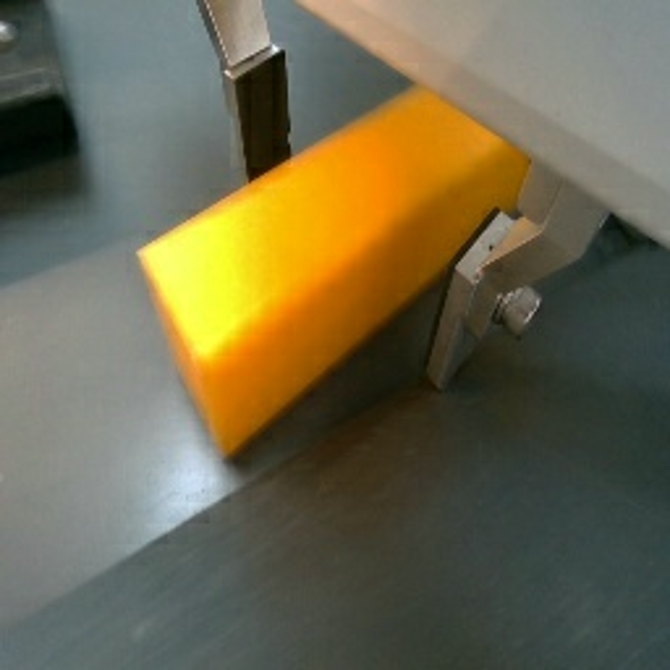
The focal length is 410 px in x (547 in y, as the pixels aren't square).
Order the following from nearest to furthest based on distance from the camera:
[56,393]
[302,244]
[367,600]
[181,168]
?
[367,600] < [302,244] < [56,393] < [181,168]

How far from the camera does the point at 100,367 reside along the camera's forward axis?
142mm

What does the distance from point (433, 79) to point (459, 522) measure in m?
0.068

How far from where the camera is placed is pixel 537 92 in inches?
2.46

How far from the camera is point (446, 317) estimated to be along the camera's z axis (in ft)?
0.406

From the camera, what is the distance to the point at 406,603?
78mm

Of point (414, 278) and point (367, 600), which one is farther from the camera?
point (414, 278)

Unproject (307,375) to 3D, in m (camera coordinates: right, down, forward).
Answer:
(-0.006, 0.010, 0.133)

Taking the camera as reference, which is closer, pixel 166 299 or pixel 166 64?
pixel 166 299

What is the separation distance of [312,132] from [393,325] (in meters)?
0.087

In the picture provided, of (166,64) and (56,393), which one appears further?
(166,64)

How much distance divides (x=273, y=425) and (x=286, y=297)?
0.162 ft

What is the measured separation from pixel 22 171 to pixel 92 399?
0.298 feet

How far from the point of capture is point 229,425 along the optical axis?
11.5cm

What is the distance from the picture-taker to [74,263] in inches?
6.17

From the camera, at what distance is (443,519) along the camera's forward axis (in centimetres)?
9.0

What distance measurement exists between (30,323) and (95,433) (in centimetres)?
4.3

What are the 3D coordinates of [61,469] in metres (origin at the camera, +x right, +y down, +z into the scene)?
(-0.084, 0.032, 0.128)

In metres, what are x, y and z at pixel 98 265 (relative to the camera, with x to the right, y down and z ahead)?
(-0.089, -0.020, 0.157)

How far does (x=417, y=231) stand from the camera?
125mm

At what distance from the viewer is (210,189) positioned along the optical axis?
0.177 meters

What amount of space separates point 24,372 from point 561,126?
0.162 m

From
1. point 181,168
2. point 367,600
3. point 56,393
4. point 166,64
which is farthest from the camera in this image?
point 166,64
